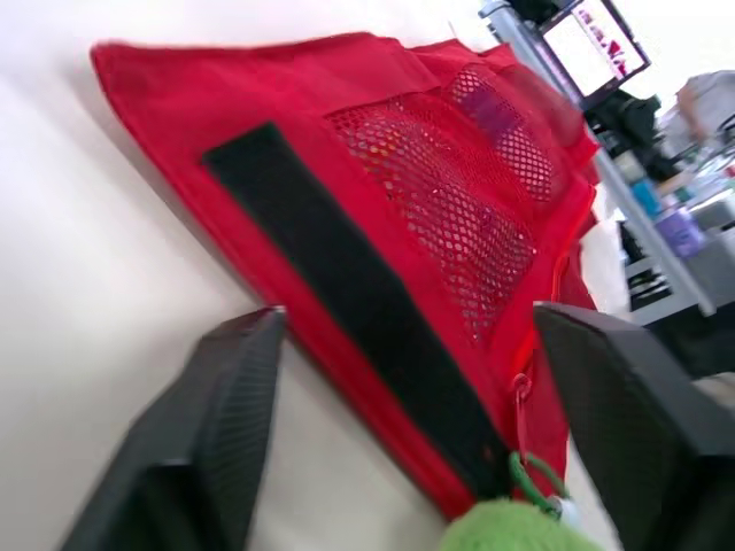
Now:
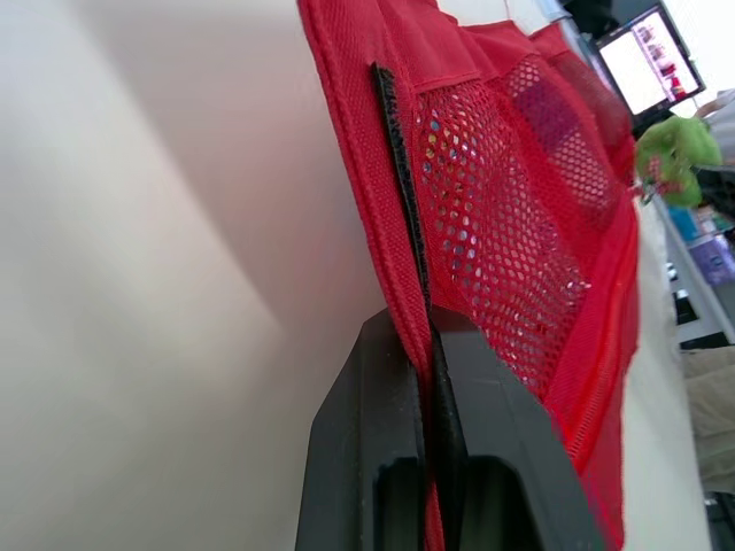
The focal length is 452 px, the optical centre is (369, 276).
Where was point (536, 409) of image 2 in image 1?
on the gripper
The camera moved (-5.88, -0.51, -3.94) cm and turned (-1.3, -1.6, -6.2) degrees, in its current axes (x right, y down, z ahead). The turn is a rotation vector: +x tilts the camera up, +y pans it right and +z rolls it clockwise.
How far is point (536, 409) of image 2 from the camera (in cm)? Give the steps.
Same point in image 1: it moves with the camera, so can't triangulate
Depth by eye: about 6.3 cm
